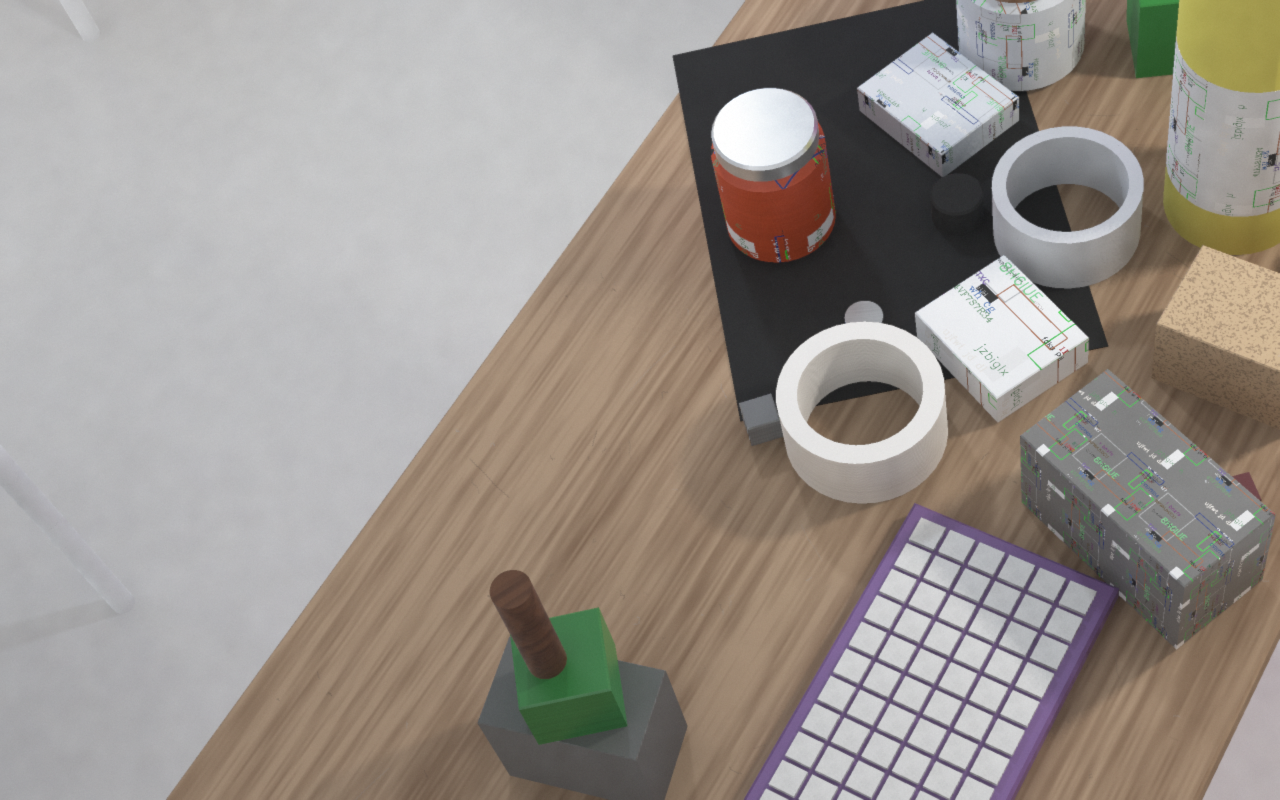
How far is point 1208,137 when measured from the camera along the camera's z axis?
1141mm

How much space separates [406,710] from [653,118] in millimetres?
1571

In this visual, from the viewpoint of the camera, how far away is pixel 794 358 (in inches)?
46.45

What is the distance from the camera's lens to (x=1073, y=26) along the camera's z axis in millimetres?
1282

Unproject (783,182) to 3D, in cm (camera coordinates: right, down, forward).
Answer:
(9.0, -13.7, 121.0)

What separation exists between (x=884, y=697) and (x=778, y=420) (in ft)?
0.634

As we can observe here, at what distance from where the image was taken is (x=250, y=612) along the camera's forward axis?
2.303 metres

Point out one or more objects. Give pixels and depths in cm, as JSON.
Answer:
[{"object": "coin", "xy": [864, 312], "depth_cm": 124.5}]

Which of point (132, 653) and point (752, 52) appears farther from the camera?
point (132, 653)

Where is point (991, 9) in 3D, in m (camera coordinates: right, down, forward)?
(0.230, -0.255, 1.259)

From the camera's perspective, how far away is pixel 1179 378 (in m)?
1.167

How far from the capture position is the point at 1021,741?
106.1 cm

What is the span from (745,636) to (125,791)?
1286 millimetres

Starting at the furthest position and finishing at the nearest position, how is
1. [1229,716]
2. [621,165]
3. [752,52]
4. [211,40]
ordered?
[211,40] → [621,165] → [752,52] → [1229,716]

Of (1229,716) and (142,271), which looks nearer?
(1229,716)

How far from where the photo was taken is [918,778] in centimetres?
105.6

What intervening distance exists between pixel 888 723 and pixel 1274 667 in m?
1.110

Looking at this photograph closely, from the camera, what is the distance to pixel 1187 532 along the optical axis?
103.9cm
